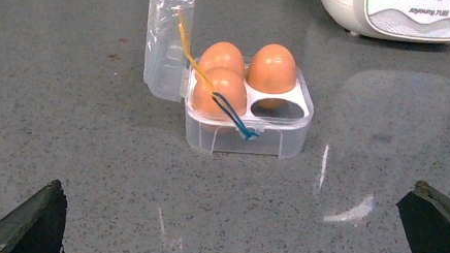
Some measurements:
Does aligning the hand with the box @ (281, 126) involve moving right? Answer yes or no.
=> Yes.
